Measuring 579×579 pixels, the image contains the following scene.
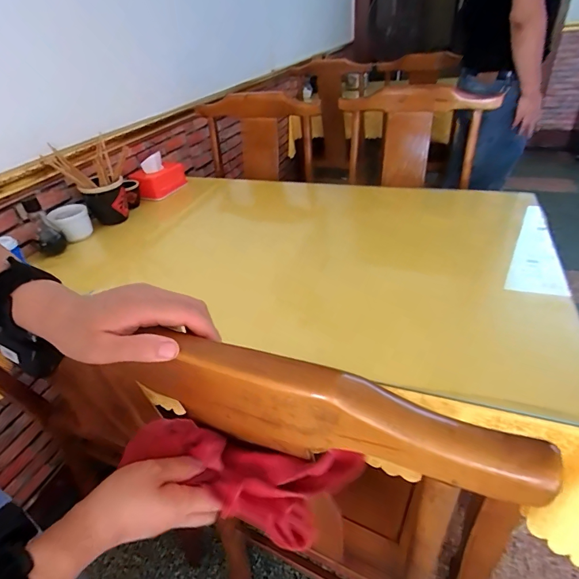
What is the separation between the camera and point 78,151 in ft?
3.326

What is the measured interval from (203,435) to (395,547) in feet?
1.616

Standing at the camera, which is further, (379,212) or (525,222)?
(379,212)

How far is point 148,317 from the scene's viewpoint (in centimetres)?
29.7

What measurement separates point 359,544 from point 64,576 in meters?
0.546

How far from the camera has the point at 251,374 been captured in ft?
0.862

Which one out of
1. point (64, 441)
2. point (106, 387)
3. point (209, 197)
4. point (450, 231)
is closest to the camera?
point (106, 387)

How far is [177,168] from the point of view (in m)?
1.204

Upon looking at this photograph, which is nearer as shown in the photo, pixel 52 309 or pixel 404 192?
pixel 52 309

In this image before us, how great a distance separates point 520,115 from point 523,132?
7.6 centimetres

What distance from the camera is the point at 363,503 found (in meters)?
0.759

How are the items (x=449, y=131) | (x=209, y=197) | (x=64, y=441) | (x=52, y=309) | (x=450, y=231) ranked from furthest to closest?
(x=449, y=131), (x=209, y=197), (x=450, y=231), (x=64, y=441), (x=52, y=309)

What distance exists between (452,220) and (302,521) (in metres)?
1.027

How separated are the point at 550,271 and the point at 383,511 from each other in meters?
0.809

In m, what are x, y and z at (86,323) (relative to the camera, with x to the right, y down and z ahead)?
(-0.156, 0.026, 0.285)

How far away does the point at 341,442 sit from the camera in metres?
0.273

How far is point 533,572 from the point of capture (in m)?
0.952

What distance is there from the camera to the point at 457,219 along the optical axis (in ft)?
3.748

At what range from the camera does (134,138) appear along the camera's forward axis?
1.185 metres

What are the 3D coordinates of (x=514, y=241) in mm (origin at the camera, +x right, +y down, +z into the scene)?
(648, -139, 1076)

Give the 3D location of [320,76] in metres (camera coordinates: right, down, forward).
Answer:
(0.178, -1.213, 2.123)

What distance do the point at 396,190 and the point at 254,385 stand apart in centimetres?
98.5
